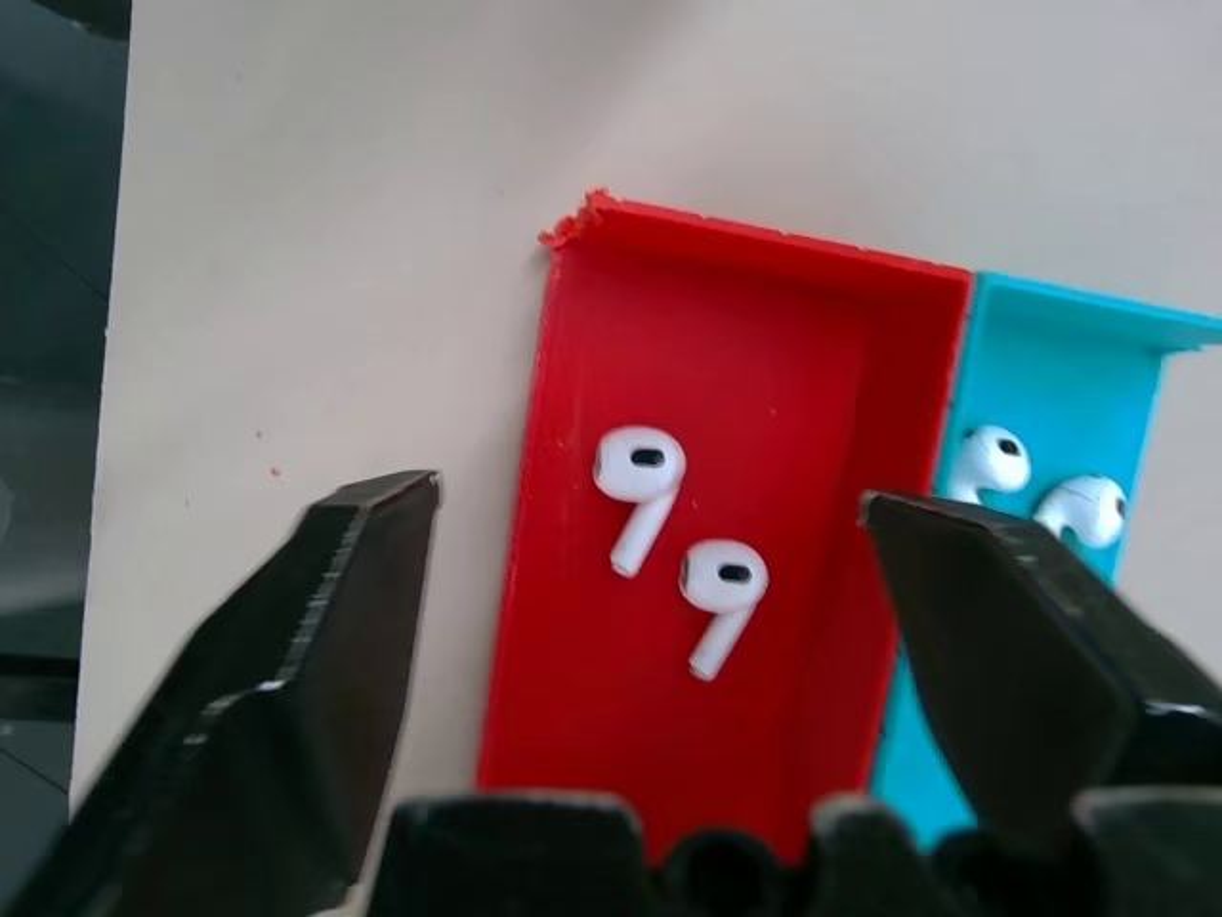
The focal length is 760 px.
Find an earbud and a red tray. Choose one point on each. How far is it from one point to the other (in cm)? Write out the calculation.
Earbud: at (722, 577), depth ≈ 16.7 cm
Red tray: at (684, 310), depth ≈ 16.4 cm
Difference across the image ≈ 5.9 cm
Depth difference = 16.7 - 16.4 = 0.3 cm
Total distance = sqrt(difference across the image^2 + depth difference^2) = sqrt(5.9^2 + 0.3^2) = 5.9 cm
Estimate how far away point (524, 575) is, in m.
0.165
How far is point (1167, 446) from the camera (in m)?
0.184
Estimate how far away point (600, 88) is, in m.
0.158
